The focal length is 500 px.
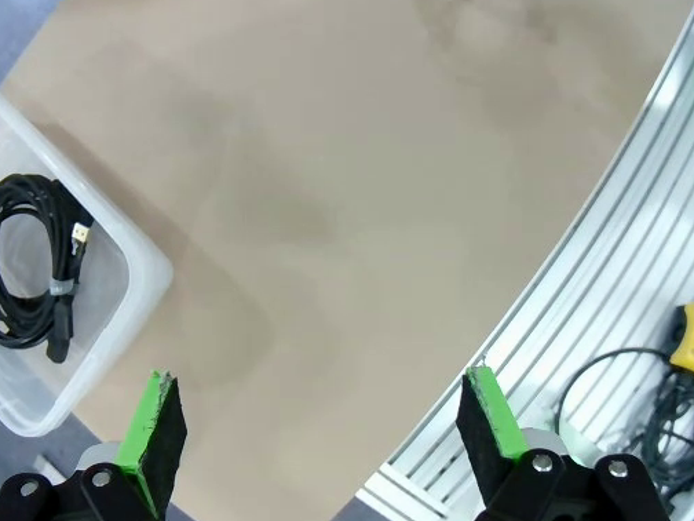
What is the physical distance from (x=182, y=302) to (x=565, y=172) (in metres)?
0.382

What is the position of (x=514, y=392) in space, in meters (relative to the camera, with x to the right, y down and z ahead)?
(0.209, 0.164, 0.585)

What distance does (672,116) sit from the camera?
22.55 inches

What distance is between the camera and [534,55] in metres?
0.438

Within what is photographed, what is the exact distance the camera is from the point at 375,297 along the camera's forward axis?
44.5cm

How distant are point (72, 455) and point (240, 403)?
129.5 centimetres

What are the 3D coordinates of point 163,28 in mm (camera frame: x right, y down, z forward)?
(-190, -243, 458)

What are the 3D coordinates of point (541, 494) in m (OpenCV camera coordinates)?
(0.041, 0.048, 0.090)

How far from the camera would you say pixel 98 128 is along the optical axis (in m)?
0.460

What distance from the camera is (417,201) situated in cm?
44.4

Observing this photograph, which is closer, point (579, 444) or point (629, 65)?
point (629, 65)

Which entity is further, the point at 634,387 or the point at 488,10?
the point at 634,387

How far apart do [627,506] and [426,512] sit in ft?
1.888

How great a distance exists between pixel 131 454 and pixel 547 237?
41.3 centimetres

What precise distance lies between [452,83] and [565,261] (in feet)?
0.913

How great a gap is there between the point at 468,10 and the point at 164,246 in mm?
377

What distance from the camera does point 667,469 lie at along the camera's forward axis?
54.9 cm

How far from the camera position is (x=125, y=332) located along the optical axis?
0.377m

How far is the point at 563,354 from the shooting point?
1.909ft

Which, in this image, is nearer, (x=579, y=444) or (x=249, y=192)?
(x=249, y=192)

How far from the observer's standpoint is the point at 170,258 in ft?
1.491
